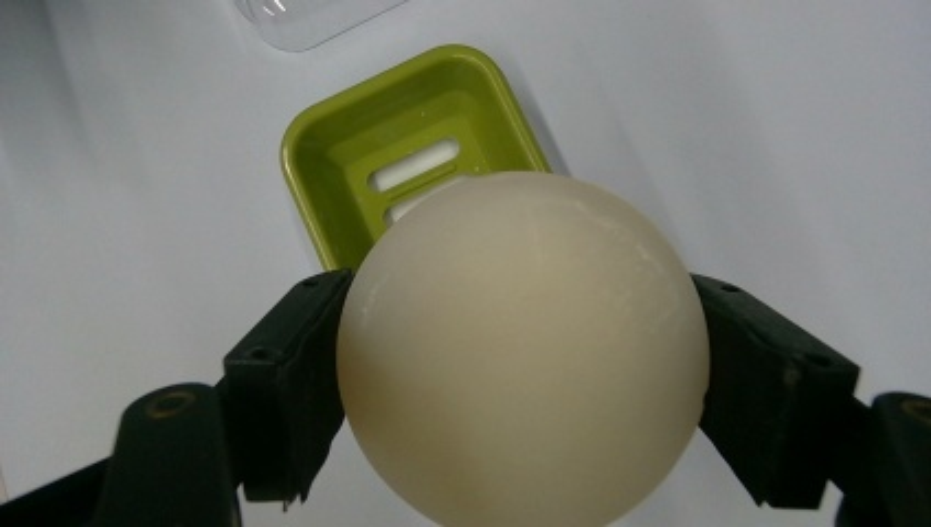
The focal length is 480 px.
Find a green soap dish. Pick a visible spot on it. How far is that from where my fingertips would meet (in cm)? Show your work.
Where the fingertips would meet: at (502, 291), depth: about 11.2 cm
Green soap dish: at (424, 126), depth: about 20.7 cm
Ahead = object depth - fingertip depth = 20.7 - 11.2 = 9.5 cm
Right of the fingertips: about -2.6 cm
Down from the fingertips: about -6.6 cm
Distance = sqrt(ahead^2 + right^2 + down^2) = sqrt(9.5^2 + (-2.6)^2 + (-6.6)^2) = 11.9 cm
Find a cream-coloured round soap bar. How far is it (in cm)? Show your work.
Pixel: (521, 359)
Edges: (339, 350), (705, 350)
Span in pixels = 705 - 339 = 366 px
Actual span: about 6.2 cm
Distance from the camera = focal length * actual span / span in pixels = 480 * 6.2 / 366 = 8.1 cm
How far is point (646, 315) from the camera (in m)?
0.076
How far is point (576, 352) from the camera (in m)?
0.075
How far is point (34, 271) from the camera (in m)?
0.229
